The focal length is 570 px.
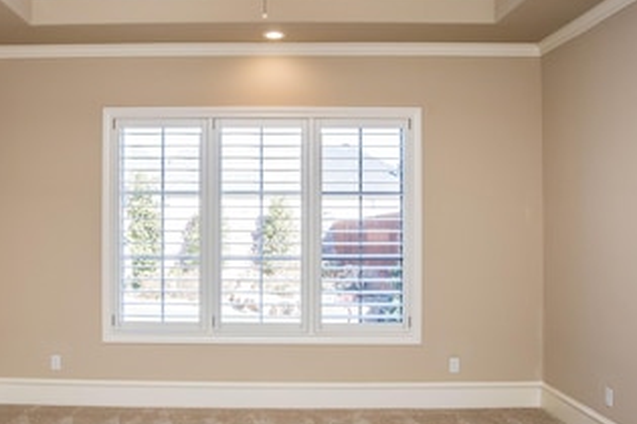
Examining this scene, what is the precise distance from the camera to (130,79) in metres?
4.30

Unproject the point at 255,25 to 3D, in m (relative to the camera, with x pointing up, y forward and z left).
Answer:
(1.29, 3.94, 0.45)

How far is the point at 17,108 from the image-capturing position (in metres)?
4.23

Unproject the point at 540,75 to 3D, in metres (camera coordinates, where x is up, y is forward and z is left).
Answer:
(1.05, 4.66, -1.68)

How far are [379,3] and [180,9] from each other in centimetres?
135

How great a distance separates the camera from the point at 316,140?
14.6 ft

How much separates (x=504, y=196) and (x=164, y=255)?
2.66 meters

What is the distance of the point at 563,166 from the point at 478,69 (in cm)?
97

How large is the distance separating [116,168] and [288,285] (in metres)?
1.62

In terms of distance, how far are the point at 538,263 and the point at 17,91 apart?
427cm

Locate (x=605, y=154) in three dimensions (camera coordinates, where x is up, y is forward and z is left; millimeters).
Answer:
(363, 3884, -1791)

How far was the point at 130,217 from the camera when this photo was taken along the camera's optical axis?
4296mm

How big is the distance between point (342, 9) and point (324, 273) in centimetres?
192

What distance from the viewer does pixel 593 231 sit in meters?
4.00

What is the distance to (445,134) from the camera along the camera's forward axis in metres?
4.56

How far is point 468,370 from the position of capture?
452 centimetres

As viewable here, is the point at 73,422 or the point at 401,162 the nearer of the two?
the point at 73,422

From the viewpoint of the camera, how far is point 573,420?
415 cm

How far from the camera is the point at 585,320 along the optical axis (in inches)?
160
